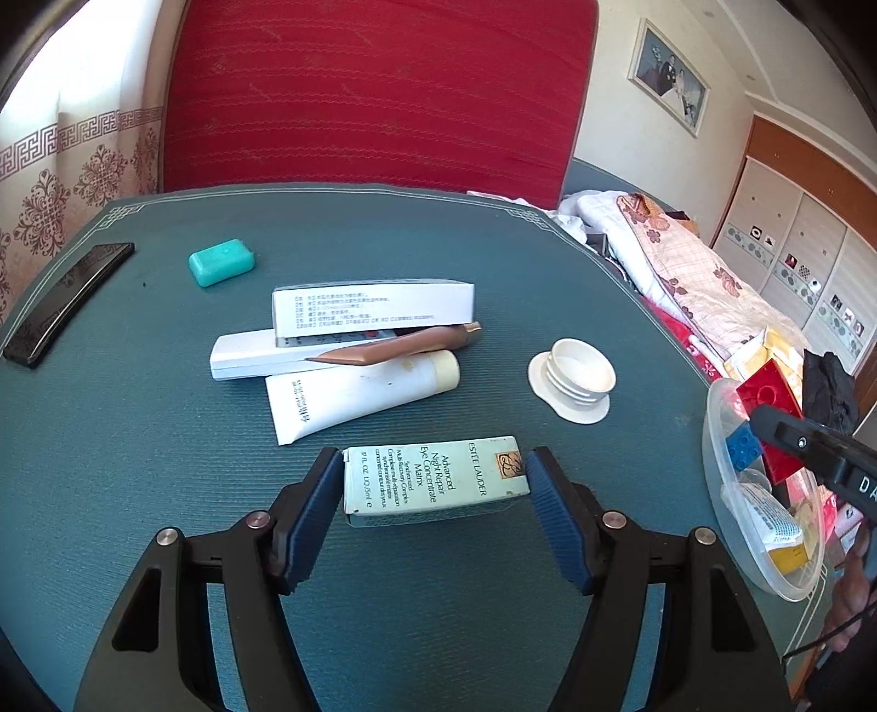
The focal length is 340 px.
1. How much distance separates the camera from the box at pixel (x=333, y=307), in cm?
16.2 centimeters.
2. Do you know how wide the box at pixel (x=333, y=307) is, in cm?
2.5 centimeters.
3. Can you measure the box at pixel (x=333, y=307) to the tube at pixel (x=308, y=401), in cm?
4.8 centimeters.
